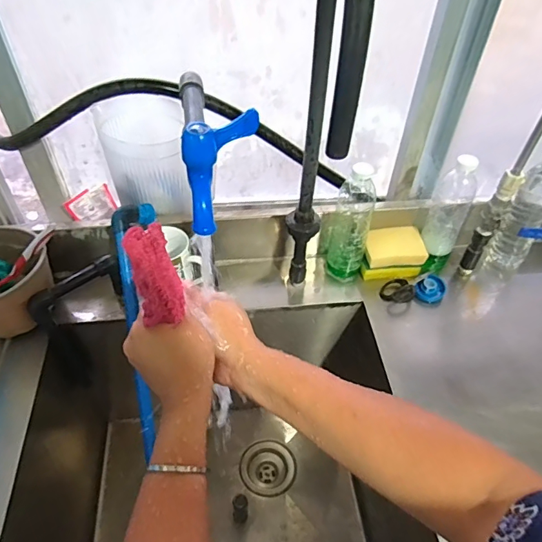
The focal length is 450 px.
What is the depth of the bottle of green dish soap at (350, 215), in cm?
74.9
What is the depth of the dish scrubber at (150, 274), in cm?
38.0
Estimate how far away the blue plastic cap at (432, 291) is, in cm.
77.9
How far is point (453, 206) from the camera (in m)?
0.718
